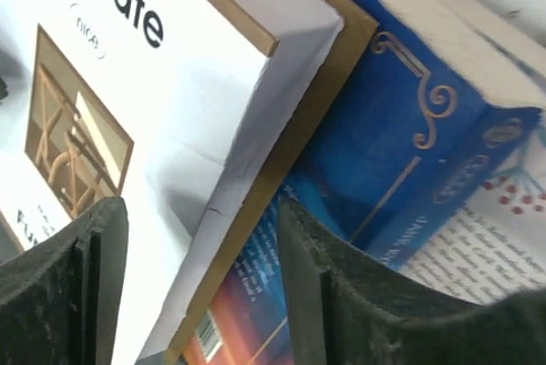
In an image editor, if I drag the gripper horizontally until it overlaps the blue book at (439, 105), which direction, left or right, do I drag? Format: JSON
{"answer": "right"}
Does the white book at (164, 37) sit sideways between the blue book at (439, 105) and the image's left edge? Format: JSON
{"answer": "yes"}
